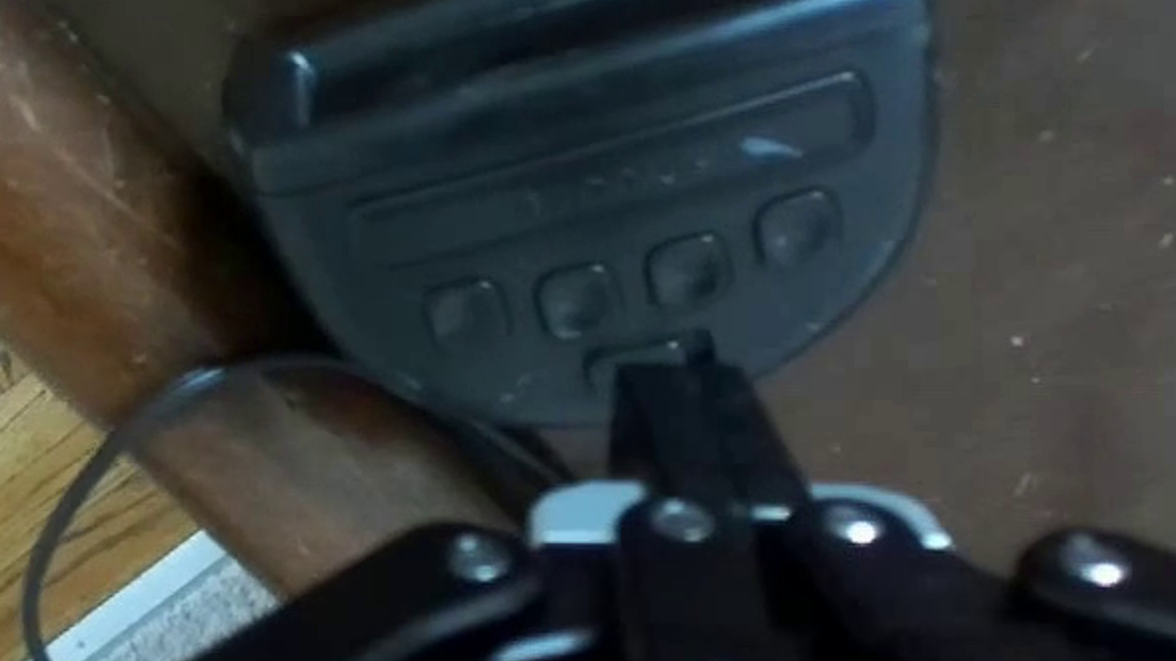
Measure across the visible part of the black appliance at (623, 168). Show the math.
Physical span ≈ 8.8 cm
Edges: (288, 271), (933, 74)
Span in pixels = sqrt((933 - 288)^2 + (271 - 74)^2) = 674 px
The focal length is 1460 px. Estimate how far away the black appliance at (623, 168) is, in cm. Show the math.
Distance from the camera = focal length * physical span / span in pixels = 1460 * 8.8 / 674 = 19.1 cm
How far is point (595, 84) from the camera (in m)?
0.189
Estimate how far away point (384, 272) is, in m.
0.200
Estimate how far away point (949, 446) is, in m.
0.260
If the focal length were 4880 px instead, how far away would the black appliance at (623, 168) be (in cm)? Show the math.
Distance from the camera = focal length * physical span / span in pixels = 4880 * 8.8 / 674 = 63.7 cm
